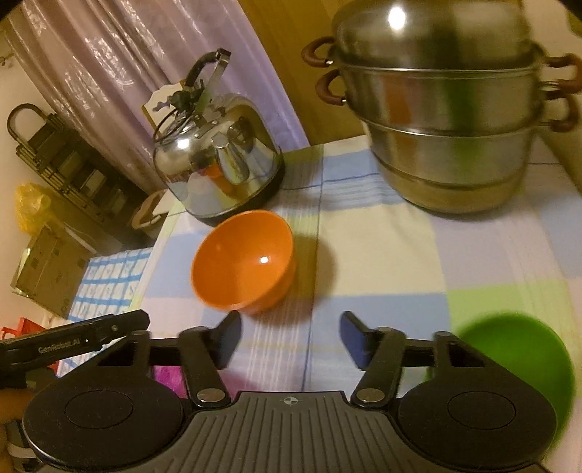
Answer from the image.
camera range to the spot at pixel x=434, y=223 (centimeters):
33.2
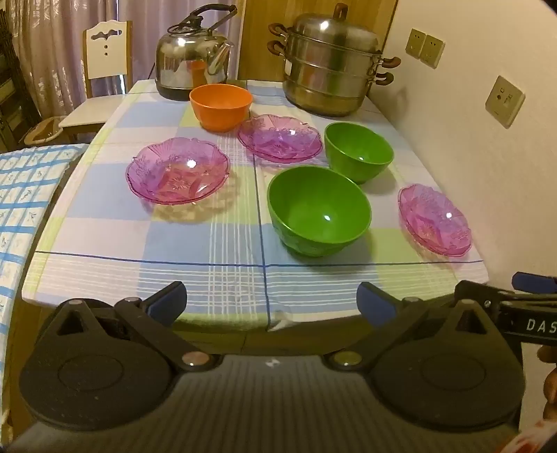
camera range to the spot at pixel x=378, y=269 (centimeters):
37.4
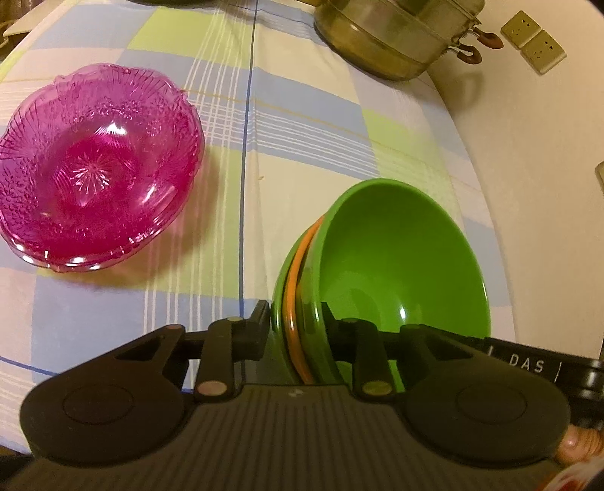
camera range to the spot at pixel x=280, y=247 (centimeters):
24.6
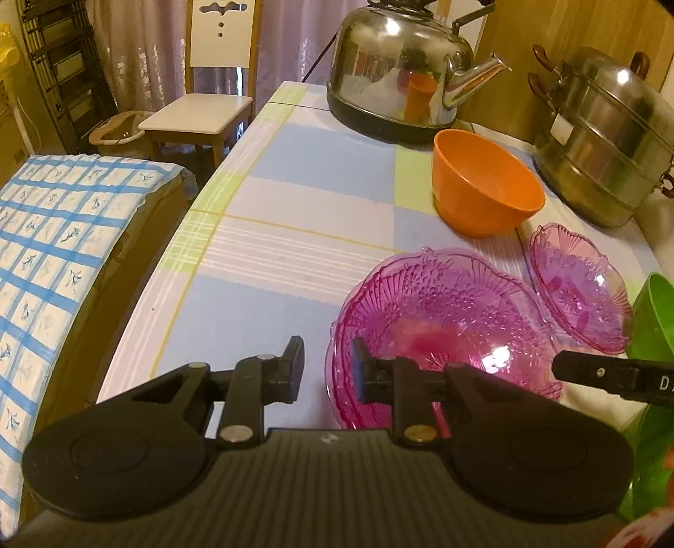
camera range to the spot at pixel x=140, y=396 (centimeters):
7.0
